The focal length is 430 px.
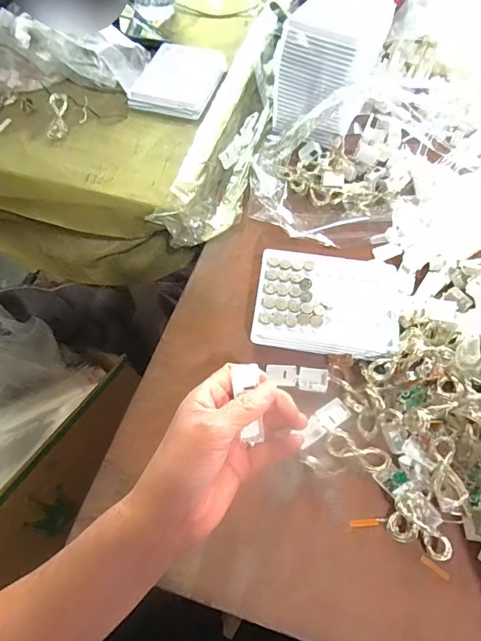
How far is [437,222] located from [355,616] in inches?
15.64

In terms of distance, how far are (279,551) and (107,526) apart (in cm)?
13.5

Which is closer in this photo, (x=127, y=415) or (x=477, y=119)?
(x=127, y=415)

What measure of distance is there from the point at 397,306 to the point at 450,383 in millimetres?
87

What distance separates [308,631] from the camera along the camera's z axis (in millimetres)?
295

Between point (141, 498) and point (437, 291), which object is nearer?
point (141, 498)

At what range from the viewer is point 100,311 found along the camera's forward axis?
35.19 inches

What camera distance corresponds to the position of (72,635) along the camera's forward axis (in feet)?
0.780

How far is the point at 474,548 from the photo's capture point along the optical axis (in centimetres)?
32.2

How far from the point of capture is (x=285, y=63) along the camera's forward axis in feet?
1.744

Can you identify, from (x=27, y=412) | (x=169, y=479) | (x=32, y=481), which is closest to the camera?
(x=169, y=479)

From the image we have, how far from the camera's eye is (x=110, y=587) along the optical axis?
24.3 cm

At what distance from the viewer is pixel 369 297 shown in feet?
1.355

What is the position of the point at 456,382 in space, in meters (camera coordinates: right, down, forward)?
(0.176, 0.051, 0.350)

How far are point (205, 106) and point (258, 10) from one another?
0.982ft

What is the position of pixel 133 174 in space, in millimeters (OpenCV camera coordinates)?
(-121, -165, 486)

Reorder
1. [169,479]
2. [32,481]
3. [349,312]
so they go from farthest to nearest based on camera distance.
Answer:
1. [32,481]
2. [349,312]
3. [169,479]

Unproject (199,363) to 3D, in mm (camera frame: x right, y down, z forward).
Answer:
(-39, 40, 403)

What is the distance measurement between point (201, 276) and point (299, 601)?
0.986ft

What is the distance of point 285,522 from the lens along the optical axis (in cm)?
32.7

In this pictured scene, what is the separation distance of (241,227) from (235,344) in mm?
153

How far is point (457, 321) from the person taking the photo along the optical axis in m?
0.404

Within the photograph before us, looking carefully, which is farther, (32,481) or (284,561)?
(32,481)
